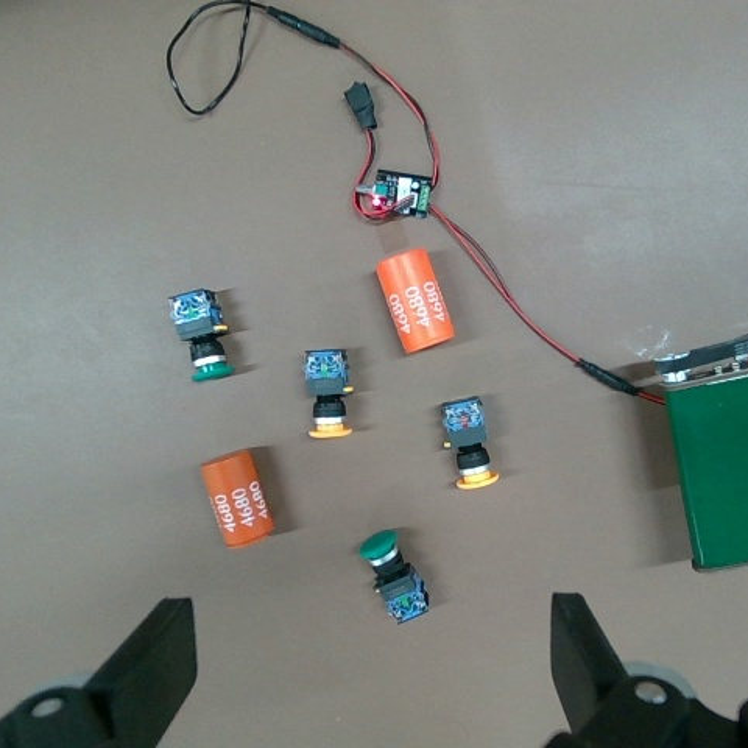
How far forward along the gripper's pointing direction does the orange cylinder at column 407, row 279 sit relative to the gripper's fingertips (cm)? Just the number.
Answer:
34.9
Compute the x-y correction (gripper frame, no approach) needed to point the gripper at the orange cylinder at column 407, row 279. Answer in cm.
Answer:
right 0.4, up 11.6
